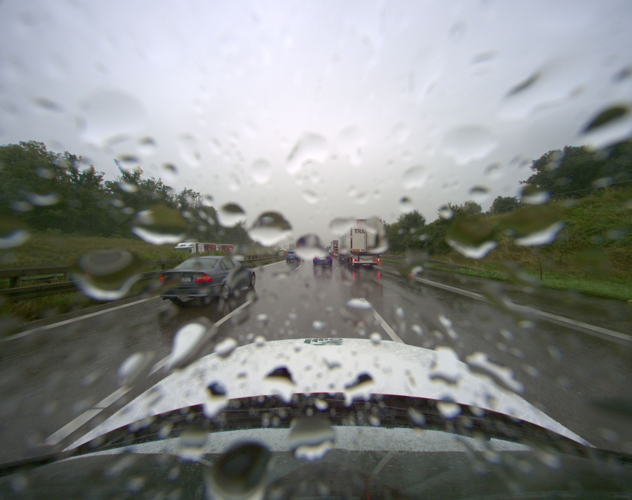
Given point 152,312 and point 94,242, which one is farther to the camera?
point 94,242

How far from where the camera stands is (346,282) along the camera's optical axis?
63.3 feet

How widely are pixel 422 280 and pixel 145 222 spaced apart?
77.8 meters

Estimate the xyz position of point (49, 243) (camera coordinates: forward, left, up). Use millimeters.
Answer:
(31683, 36273, 644)

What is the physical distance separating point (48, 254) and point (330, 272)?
35225 millimetres

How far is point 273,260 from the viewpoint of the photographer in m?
32.3

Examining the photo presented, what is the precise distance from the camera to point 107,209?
5759cm

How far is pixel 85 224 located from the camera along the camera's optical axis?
51.0m

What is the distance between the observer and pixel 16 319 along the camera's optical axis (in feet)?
17.6

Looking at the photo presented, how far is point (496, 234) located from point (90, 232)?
71.1 metres

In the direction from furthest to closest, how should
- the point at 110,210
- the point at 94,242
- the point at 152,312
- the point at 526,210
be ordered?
the point at 110,210 → the point at 94,242 → the point at 526,210 → the point at 152,312

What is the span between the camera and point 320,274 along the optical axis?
20541 millimetres

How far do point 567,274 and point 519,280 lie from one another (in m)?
3.37

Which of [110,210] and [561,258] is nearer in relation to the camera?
[561,258]

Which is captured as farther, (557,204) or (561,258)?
(557,204)

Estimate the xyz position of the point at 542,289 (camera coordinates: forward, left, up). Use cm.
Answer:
(952, -896, -164)

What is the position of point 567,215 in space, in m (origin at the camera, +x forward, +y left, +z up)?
(15.22, -15.91, 2.07)

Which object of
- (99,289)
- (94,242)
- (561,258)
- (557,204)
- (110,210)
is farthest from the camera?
(110,210)

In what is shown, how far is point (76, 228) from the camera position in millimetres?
49388

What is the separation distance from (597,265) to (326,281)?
15561 millimetres

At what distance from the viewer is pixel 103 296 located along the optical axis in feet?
24.2

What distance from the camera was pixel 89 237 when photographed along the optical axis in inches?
1614

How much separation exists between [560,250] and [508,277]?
4.92m
